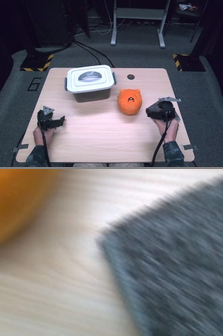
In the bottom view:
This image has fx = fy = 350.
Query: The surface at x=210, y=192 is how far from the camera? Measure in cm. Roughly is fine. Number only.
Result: 19
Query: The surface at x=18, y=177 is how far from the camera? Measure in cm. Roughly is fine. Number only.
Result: 15
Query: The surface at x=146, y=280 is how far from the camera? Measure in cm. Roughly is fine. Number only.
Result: 18
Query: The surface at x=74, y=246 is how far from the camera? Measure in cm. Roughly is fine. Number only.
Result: 21
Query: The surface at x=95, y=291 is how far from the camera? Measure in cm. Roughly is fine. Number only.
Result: 20
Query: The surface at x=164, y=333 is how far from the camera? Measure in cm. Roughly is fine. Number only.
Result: 17
